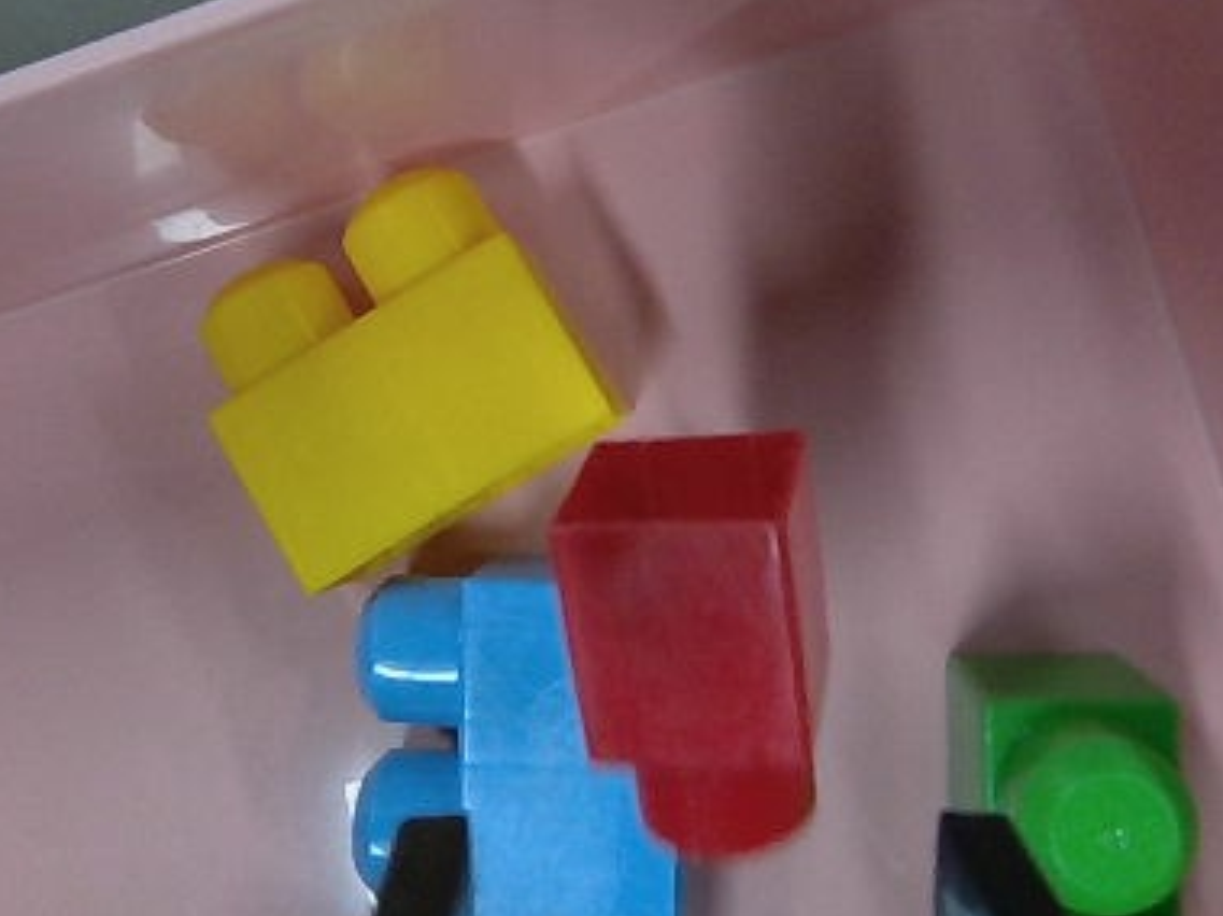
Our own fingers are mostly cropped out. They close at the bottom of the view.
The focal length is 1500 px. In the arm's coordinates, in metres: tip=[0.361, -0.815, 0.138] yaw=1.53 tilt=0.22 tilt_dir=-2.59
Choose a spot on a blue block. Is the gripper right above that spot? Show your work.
Blue block: at (569, 878)
Spot straight below the gripper: (716, 828)
Error right in the image ≈ -0.029 m
Error up in the image ≈ -0.024 m
Image right, in the arm's axes = (cos(yaw), sin(yaw)) = (cos(1.53), sin(1.53)) = (0.041, 0.999)
Image up, in the arm's axes = (-sin(yaw), cos(yaw)) = (-0.999, 0.041)
Move = error right × image right + error up × image up = -0.029 × (0.041, 0.999) + (-0.024) × (-0.999, 0.041) = (0.023, -0.030) m
Target = tip + move = (0.361, -0.815) + (0.023, -0.030) = (0.384, -0.845) m
Distance to move = √(0.023² + (-0.030)²) = 0.038 m
Lined up (within 0.02 m)? 0.038 ≥ 0.02, so no
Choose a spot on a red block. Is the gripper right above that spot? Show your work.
Red block: at (682, 630)
Spot straight below the gripper: (716, 828)
Error right in the image ≈ -0.002 m
Error up in the image ≈ 0.026 m
Image right, in the arm's axes = (cos(yaw), sin(yaw)) = (cos(1.53), sin(1.53)) = (0.041, 0.999)
Image up, in the arm's axes = (-sin(yaw), cos(yaw)) = (-0.999, 0.041)
Move = error right × image right + error up × image up = -0.002 × (0.041, 0.999) + 0.026 × (-0.999, 0.041) = (-0.026, -0.001) m
Target = tip + move = (0.361, -0.815) + (-0.026, -0.001) = (0.335, -0.816) m
Distance to move = √((-0.026)² + (-0.001)²) = 0.026 m
Lined up (within 0.02 m)? 0.026 ≥ 0.02, so no
